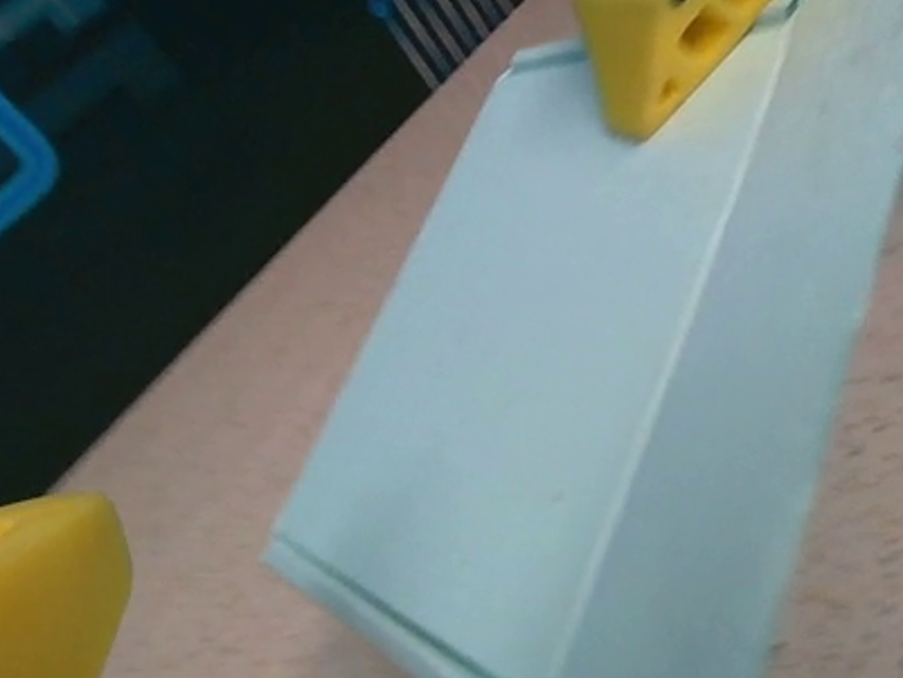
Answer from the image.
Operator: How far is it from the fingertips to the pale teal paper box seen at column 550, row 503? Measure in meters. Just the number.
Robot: 0.074
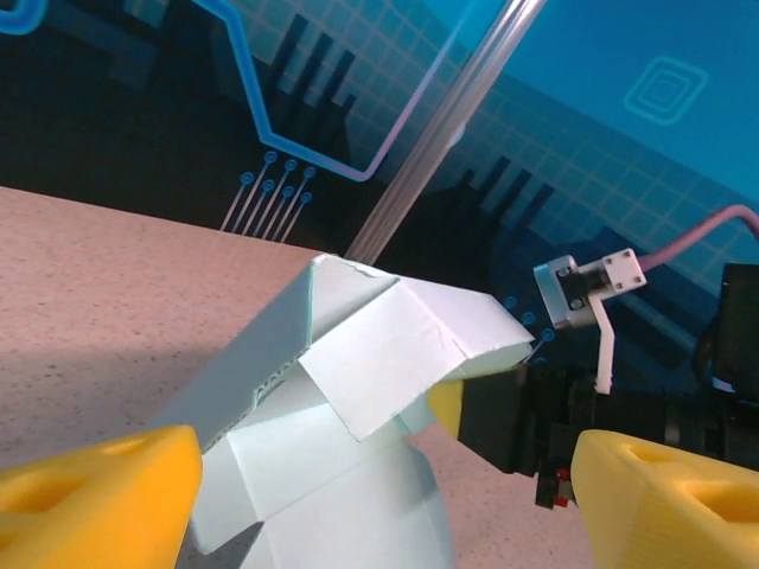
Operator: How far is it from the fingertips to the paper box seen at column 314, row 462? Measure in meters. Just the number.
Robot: 0.148
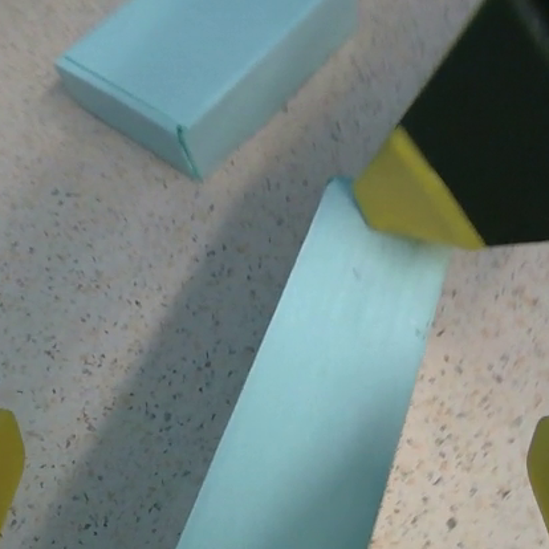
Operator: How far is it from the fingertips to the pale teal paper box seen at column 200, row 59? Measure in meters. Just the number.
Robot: 0.235
